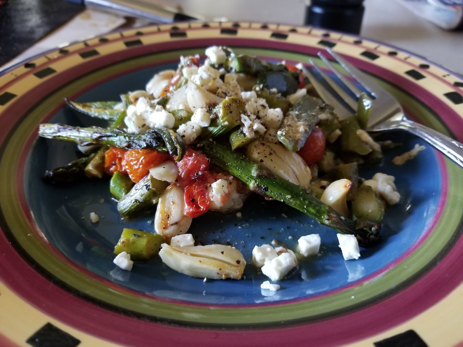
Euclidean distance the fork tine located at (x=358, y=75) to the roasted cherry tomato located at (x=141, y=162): 128 mm
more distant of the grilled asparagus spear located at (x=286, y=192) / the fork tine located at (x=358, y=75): the fork tine
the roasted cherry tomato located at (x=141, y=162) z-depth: 255 mm
